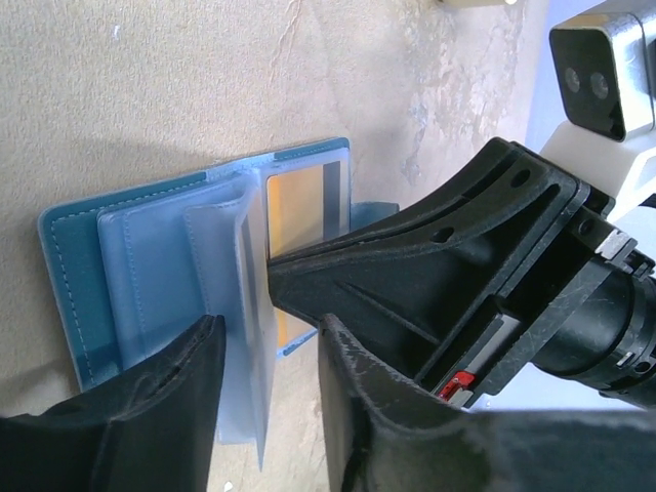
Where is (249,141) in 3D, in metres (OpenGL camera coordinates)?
(-0.032, 0.043, -0.179)

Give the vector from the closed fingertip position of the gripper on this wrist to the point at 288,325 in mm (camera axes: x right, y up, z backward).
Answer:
(-1, -13, -73)

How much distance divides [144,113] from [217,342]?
77 mm

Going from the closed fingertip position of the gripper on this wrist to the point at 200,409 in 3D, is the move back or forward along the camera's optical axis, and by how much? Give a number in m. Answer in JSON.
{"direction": "back", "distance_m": 0.045}

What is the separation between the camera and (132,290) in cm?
13.7

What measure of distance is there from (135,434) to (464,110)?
15.02 inches

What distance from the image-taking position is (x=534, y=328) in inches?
6.49

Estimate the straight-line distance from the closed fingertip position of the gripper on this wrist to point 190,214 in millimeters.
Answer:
46

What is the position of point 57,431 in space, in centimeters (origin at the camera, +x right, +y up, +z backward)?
(-2.5, -1.7, -3.9)

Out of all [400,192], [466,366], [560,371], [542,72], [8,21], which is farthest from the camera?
[542,72]

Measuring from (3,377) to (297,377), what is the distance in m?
0.15

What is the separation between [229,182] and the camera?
16.3cm

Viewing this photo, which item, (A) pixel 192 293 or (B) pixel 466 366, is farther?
(B) pixel 466 366

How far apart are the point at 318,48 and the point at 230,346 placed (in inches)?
5.49

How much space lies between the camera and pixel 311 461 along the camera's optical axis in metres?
0.28

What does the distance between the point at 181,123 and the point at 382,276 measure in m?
0.09

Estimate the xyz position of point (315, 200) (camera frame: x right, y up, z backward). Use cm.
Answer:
(-0.7, 2.2, -21.4)

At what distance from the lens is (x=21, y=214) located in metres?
0.11

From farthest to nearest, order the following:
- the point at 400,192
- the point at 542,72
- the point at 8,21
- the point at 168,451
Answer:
the point at 542,72 > the point at 400,192 > the point at 8,21 > the point at 168,451

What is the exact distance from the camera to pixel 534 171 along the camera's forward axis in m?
0.16

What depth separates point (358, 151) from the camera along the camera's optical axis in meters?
0.25

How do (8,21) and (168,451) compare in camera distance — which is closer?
(168,451)

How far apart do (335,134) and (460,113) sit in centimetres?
18.8

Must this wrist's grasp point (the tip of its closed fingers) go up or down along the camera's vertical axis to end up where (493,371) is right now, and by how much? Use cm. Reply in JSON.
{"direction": "down", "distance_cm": 2.2}

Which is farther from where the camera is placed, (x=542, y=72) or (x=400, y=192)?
(x=542, y=72)

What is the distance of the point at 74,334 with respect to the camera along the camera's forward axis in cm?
12.8

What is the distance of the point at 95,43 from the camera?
0.12 m
